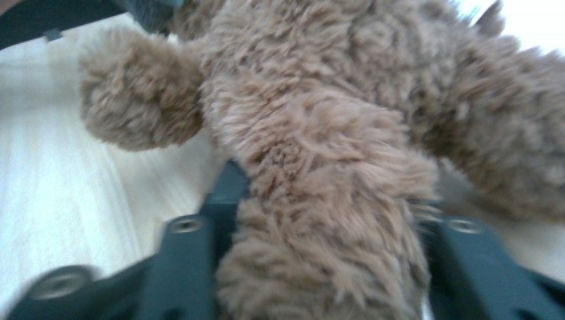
(1) please estimate depth for the surface at (171, 79)
Use centimetres.
Solution: 10 centimeters
(2) Looking at this photo, would you say the surface at (381, 63) is nearer to the camera than the surface at (37, 260)?
Solution: yes
(3) Depth reading at the surface at (121, 54), in centimetres?
Solution: 10 centimeters
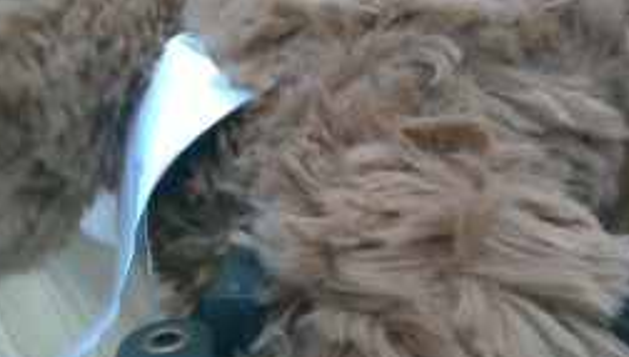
(4) please estimate depth for the surface at (507, 265)
Use centimetres.
Solution: 7 centimeters
(5) Depth reading at the surface at (393, 31), in centimetres?
Solution: 9 centimeters
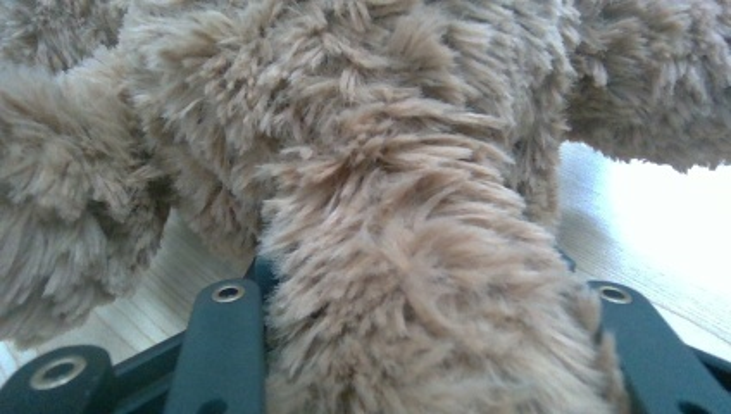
(6) please estimate depth for the surface at (388, 112)
Use centimetres.
Solution: 8 centimeters
(7) Depth reading at the surface at (661, 268), in centimetres?
Solution: 15 centimeters
